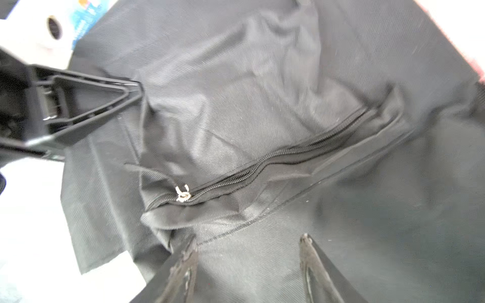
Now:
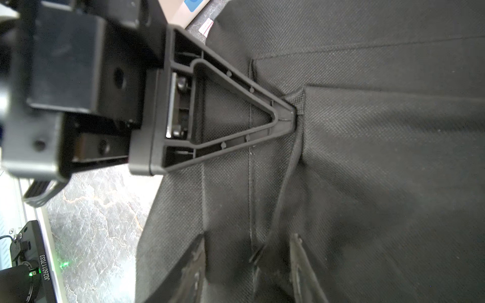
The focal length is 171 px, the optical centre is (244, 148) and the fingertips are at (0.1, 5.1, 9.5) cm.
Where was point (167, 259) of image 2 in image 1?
[81, 198]
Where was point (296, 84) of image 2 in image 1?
[133, 70]
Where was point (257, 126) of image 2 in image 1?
[114, 99]
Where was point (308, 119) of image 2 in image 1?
[145, 84]
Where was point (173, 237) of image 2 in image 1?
[81, 183]
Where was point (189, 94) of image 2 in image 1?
[58, 96]
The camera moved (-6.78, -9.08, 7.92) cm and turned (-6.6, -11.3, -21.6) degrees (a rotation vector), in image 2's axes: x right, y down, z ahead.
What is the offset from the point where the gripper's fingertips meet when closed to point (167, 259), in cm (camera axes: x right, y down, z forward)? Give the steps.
In image 1: (81, 198)
Lens distortion: small
Without the rotation = (81, 198) rotated by (6.6, 11.3, 21.6) degrees = (134, 124)
Shift in y = 124 − 259 = -135 px
Pixels from centre = 124 − 148 = -24 px
Depth = (focal length × move down − pixels from centre × move ahead) / shift = (171 × (-9.08) − (-24) × 7.92) / (-135) = (-1552.68 − (-190.08)) / (-135) = -1362.6 / (-135) = 10.1 cm
Right of the camera ≈ -4.6 cm
Down from the camera ≈ 6.2 cm
Offset = (right, down, depth) − fingertips = (-4.6, 6.2, 10.1) − (0.1, 5.1, 9.5) = (-4.7, 1.1, 0.6) cm
Between the fingers? maybe
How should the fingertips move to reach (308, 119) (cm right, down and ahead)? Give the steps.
In image 1: (145, 84)
Lens distortion: small
Without the rotation = (145, 84) rotated by (6.6, 11.3, 21.6) degrees = (213, 41)
Shift in x = 213 − 308 = -95 px
Pixels from centre = 213 − 244 = -31 px
Depth = (focal length × move right − pixels from centre × move ahead) / shift = (171 × (-6.78) − (-31) × 7.92) / (-95) = (-1159.38 − (-245.52)) / (-95) = -913.86 / (-95) = 9.6 cm
Right of the camera ≈ 3.5 cm
Down from the camera ≈ -1.5 cm
Offset = (right, down, depth) − fingertips = (3.5, -1.5, 9.6) − (0.1, 5.1, 9.5) = (3.4, -6.6, 0.1) cm
Between the fingers? no
